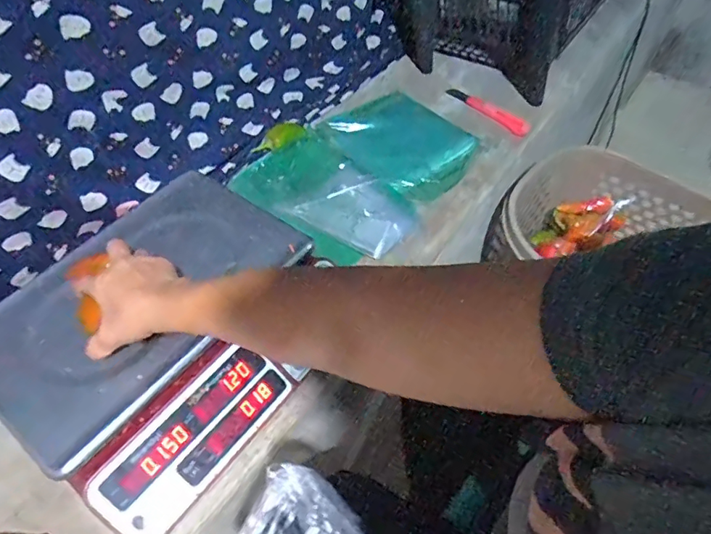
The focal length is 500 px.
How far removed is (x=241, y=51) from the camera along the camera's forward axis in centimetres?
79.7

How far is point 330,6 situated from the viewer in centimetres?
89.2

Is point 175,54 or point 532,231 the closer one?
point 175,54

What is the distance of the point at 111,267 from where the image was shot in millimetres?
461

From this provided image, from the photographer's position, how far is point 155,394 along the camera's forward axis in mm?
490

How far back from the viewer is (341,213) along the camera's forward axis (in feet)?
2.402

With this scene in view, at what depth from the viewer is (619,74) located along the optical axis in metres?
1.296

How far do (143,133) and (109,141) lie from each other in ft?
0.177

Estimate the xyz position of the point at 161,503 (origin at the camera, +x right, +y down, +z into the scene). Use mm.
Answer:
(-185, 226, 474)

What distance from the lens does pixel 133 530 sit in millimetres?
458

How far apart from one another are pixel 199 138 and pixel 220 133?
0.040 metres

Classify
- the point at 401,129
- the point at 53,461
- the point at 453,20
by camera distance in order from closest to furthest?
the point at 53,461, the point at 401,129, the point at 453,20

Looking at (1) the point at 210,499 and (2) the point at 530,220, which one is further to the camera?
(2) the point at 530,220

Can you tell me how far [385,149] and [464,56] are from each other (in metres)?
0.351

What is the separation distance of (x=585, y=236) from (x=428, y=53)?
1.685ft

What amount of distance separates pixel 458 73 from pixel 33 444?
0.989m

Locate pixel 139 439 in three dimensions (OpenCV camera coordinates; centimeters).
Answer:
(-20.7, 16.5, 47.6)

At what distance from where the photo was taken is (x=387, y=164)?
809mm

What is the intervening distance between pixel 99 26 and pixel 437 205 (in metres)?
0.499

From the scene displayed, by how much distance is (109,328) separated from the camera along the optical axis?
0.459 meters

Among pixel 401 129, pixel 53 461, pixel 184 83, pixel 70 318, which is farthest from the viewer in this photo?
pixel 401 129

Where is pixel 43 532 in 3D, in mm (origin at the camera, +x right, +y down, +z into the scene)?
(-319, 271, 507)
